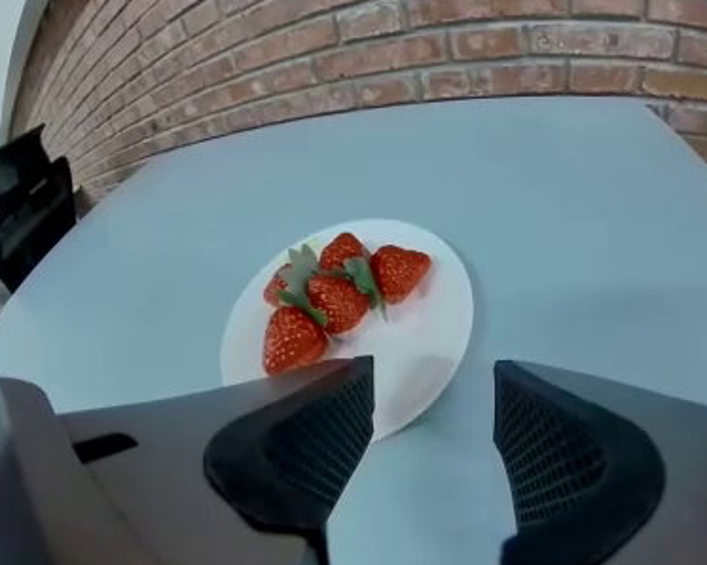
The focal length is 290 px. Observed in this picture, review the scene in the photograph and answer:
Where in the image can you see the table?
(622,207)

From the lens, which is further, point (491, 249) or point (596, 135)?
point (596, 135)

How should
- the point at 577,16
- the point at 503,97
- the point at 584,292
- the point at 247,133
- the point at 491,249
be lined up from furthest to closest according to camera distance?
the point at 247,133 → the point at 503,97 → the point at 577,16 → the point at 491,249 → the point at 584,292

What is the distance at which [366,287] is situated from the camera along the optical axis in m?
0.153

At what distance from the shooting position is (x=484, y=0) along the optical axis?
0.242 meters

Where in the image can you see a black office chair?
(23, 188)

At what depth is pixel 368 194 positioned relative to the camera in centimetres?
25.8

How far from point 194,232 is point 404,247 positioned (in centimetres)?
26.3

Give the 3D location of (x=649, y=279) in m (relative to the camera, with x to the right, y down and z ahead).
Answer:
(0.164, 0.008, 0.109)

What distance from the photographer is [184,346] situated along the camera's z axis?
0.681ft

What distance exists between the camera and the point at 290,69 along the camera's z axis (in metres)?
0.450

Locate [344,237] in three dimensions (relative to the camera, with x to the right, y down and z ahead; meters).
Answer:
(-0.006, -0.027, 0.176)

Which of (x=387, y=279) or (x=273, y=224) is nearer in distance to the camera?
(x=387, y=279)

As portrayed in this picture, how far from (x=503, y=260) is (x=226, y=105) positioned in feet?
2.256

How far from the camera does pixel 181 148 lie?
2.404 feet

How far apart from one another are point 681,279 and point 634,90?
0.384 metres

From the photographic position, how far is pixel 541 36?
0.244 m

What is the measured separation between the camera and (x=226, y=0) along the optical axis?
0.381 metres

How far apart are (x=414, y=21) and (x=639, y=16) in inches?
13.43

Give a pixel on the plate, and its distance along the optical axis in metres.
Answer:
[404,342], 0.143 metres
